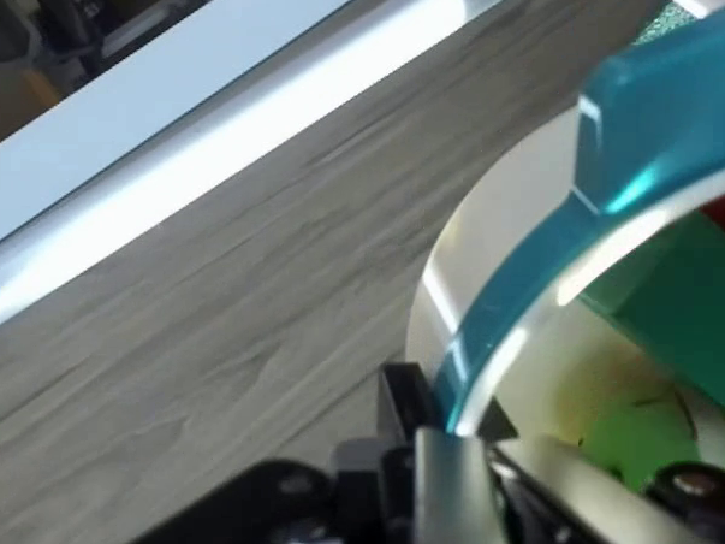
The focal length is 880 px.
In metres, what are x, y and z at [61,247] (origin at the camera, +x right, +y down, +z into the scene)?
(-0.114, -0.009, 0.326)

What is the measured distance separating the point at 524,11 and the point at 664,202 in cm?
81.4

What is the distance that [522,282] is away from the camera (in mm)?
136

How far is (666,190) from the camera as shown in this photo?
0.410 feet

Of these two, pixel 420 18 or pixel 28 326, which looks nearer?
pixel 420 18

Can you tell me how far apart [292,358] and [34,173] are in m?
0.348

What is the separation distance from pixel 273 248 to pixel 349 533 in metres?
0.764

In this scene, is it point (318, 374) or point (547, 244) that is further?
point (318, 374)

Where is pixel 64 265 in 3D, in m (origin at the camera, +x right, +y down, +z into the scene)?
(-0.114, -0.003, 0.329)

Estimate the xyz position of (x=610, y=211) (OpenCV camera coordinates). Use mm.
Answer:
(34, -8, 128)

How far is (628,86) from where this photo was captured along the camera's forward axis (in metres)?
0.123

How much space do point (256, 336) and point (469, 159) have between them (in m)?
0.269

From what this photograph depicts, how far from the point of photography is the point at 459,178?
0.870 m

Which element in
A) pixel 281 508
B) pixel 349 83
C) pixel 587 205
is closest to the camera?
pixel 281 508

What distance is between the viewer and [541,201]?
0.500 feet

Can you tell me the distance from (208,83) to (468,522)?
865 mm

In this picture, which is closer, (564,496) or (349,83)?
(564,496)

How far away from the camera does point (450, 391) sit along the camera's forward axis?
147 millimetres

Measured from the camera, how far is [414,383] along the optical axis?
0.532ft

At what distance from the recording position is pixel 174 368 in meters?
0.864

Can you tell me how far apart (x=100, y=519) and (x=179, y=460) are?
0.326 feet

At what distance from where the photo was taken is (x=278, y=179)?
0.887 metres

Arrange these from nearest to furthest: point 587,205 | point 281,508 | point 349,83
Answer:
1. point 281,508
2. point 587,205
3. point 349,83
